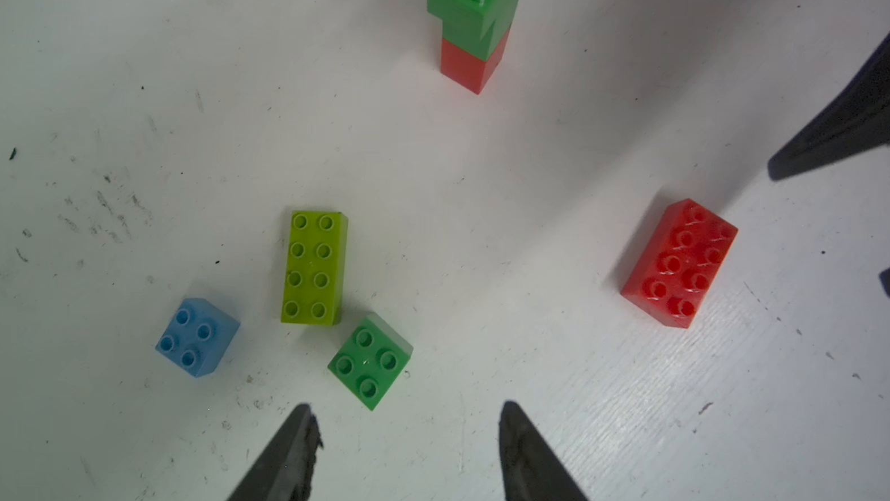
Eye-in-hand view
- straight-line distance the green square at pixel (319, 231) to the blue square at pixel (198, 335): 8.9 cm.
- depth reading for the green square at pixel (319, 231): 23.3 cm.
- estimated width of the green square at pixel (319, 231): 3.4 cm.
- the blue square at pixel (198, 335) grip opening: 3.5 cm.
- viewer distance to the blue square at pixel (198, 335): 22.2 cm.
